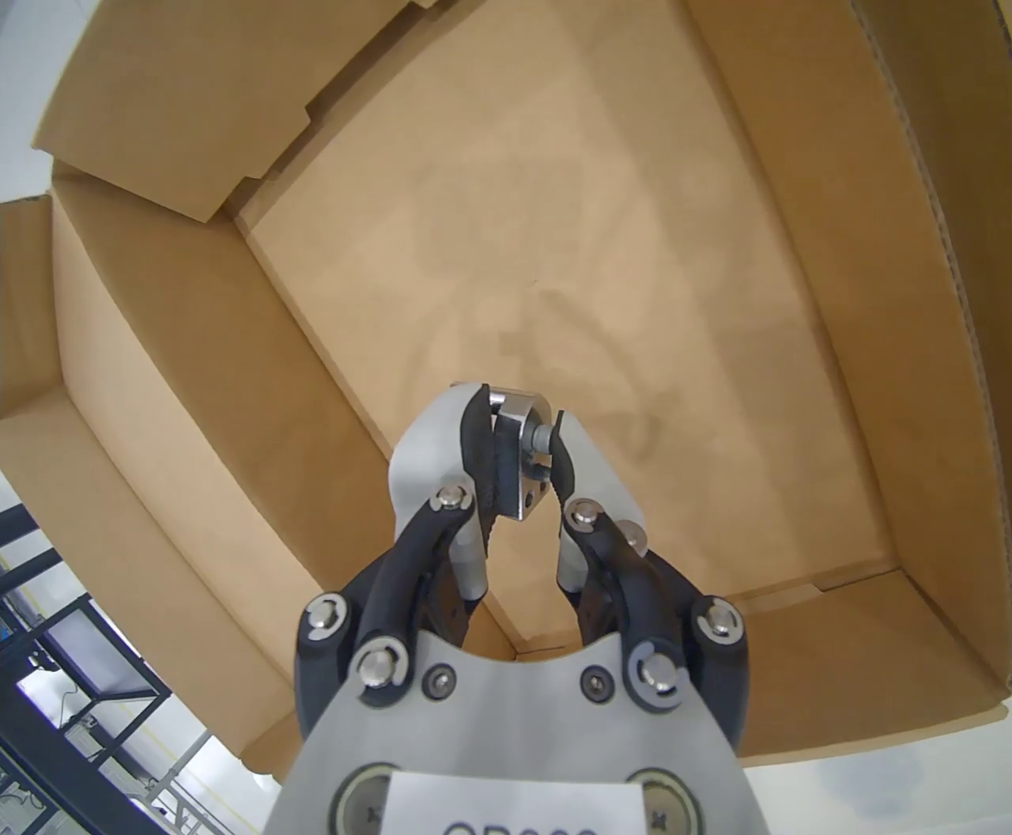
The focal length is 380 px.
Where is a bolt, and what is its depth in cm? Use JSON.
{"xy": [520, 465], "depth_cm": 12.9}
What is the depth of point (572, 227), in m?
0.139
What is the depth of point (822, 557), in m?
0.159
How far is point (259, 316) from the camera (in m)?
0.165
